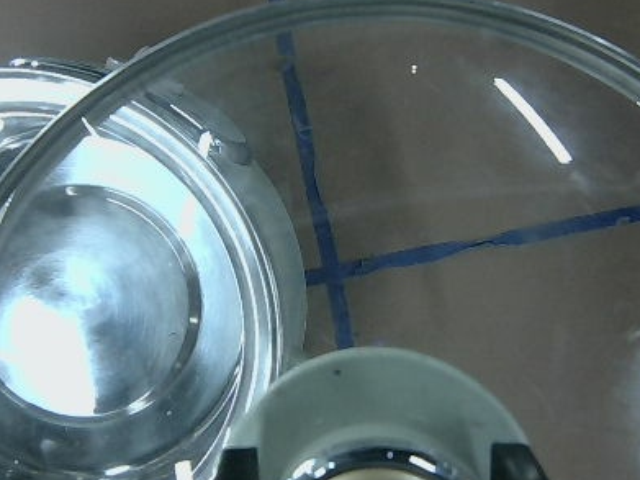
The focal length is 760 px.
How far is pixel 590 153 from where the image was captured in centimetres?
43.8

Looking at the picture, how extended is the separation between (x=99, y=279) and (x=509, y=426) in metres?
0.30

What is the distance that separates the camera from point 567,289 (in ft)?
1.49

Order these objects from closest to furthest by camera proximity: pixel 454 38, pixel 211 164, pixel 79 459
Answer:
1. pixel 454 38
2. pixel 211 164
3. pixel 79 459

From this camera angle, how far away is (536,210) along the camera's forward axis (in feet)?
1.48

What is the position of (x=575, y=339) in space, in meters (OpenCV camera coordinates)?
(0.152, 0.060, 0.458)

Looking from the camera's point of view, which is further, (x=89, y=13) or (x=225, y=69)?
(x=89, y=13)

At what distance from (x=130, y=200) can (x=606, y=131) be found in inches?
10.54

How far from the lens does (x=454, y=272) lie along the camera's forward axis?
0.46 metres

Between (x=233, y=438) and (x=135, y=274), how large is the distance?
0.27m

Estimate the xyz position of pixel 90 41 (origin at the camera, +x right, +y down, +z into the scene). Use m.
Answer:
(-0.138, -0.119, 0.453)

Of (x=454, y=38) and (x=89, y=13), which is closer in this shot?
(x=454, y=38)

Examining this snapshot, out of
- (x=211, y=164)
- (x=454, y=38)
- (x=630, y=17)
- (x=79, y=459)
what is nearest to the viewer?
(x=454, y=38)

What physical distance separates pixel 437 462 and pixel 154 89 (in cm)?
12.7

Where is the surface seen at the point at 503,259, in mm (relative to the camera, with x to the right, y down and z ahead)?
(109, 12, 455)

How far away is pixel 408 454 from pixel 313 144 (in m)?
0.33

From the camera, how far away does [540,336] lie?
1.504 ft

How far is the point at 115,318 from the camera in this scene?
418 mm

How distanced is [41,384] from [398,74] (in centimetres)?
26.3

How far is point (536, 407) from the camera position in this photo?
46.2 cm

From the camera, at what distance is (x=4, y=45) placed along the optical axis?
454 mm

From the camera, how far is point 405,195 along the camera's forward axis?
0.45 m
